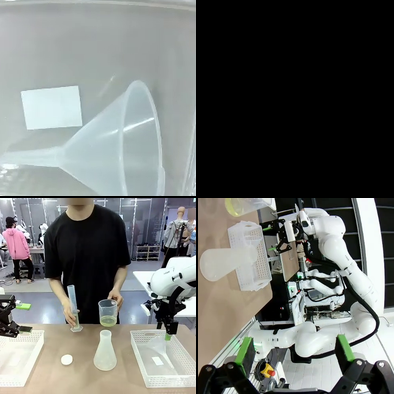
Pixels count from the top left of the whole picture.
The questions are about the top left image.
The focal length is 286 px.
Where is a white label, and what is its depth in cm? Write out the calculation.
Pixel: (52, 108)
Edges: (24, 110), (80, 105)
Size in the image = √((80 - 24)² + (110 - 105)²) = 56 px
Actual size ≈ 5.0 cm
Depth = focal length × actual size / size in the image = 286 × 5.0 / 56 = 25.5 cm
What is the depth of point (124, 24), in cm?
21.9
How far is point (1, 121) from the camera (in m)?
0.254
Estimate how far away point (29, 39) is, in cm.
22.7
